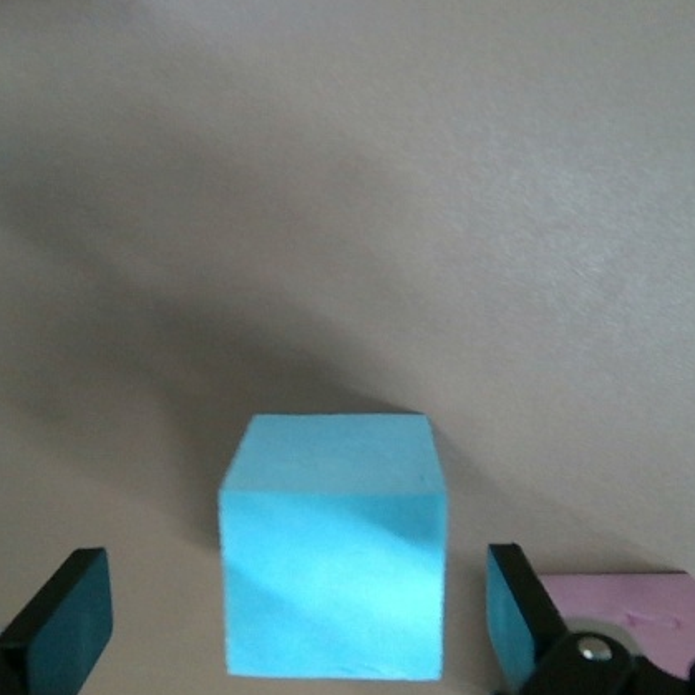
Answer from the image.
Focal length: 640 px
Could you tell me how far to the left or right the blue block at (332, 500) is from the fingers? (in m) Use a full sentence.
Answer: The side offset from the fingertips to the blue block at (332, 500) works out to 0.008 metres right.
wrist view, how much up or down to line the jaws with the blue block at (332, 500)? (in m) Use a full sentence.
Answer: The vertical component of the blue block at (332, 500)'s offset from the gripper axis, in the wrist image, is 0.012 metres up.
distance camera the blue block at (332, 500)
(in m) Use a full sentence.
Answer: In this image, the depth of the blue block at (332, 500) is roughly 0.169 metres.
